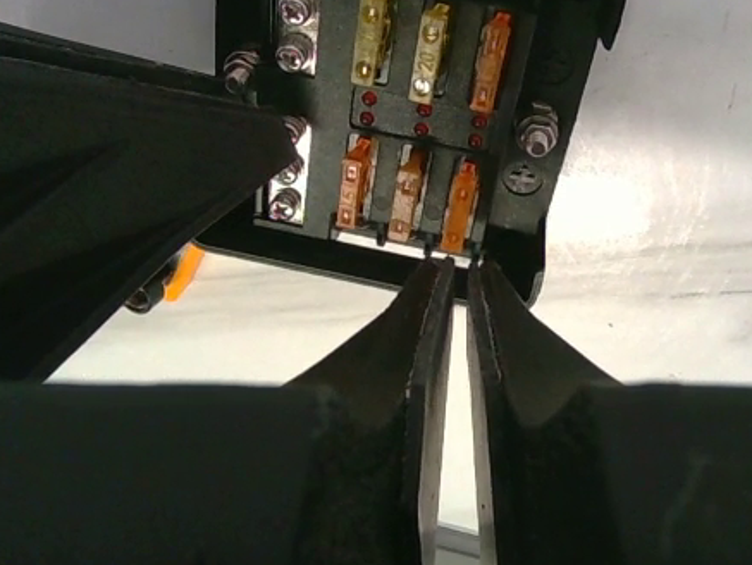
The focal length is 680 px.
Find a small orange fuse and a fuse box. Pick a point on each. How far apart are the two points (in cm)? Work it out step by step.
Small orange fuse: pixel (498, 31), depth ≈ 13.8 cm
Fuse box: pixel (419, 37), depth ≈ 14.0 cm
Gap in the image plane ≈ 1.6 cm
Depth gap = 14.0 − 13.8 = 0.2 cm
Distance = √(gap in the image plane² + depth gap²) = √(1.6² + 0.2²) = 1.6 cm
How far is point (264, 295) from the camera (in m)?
0.22
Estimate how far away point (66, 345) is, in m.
0.12
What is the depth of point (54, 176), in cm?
11.5
